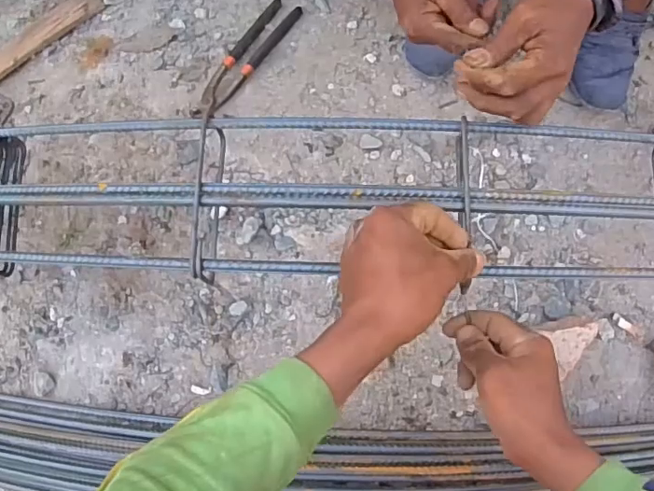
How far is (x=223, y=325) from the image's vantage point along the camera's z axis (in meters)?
0.645

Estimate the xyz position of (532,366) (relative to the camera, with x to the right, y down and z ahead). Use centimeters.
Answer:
(15.2, 9.1, 40.2)

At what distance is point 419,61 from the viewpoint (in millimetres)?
747

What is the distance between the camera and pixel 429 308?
0.367m

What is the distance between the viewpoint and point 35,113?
75.5 cm

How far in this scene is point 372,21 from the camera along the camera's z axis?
76.9cm

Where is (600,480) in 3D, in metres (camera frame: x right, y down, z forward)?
(0.190, 0.170, 0.350)

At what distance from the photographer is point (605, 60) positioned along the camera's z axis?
0.674 meters

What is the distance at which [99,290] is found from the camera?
0.664 metres

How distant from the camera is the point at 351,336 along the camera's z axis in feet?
1.175

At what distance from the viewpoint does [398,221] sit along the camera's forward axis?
38.2 centimetres

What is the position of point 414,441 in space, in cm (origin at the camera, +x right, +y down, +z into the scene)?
(9.3, 21.5, 59.8)
